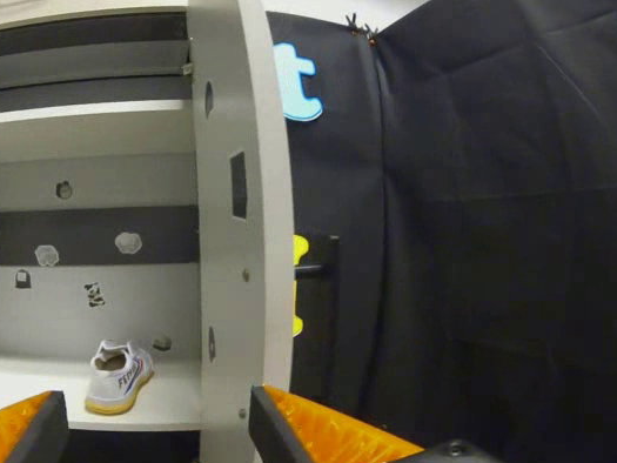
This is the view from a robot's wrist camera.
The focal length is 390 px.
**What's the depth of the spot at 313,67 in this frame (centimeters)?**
110.5 centimeters

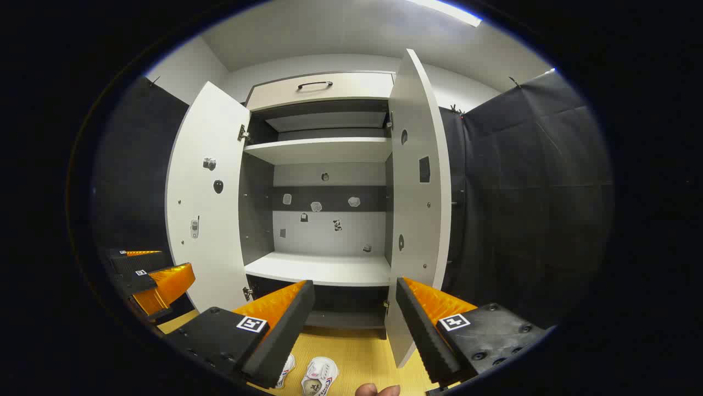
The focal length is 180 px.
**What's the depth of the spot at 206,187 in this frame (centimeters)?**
31.6 centimeters

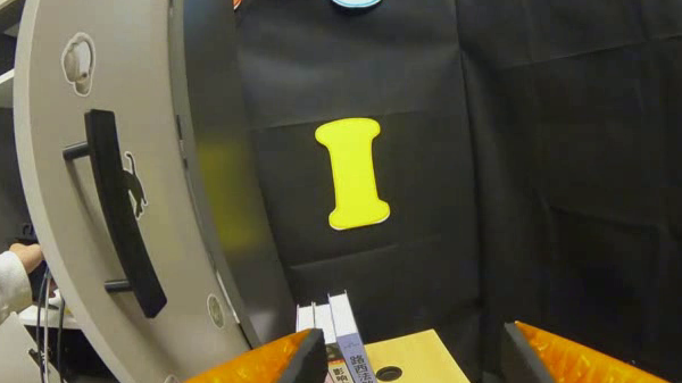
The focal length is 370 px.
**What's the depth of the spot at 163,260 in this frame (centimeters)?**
29.9 centimeters

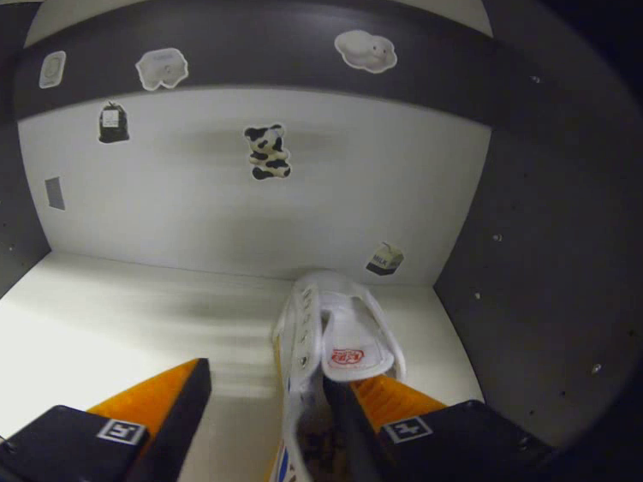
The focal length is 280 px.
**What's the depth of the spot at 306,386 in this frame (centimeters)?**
11.6 centimeters

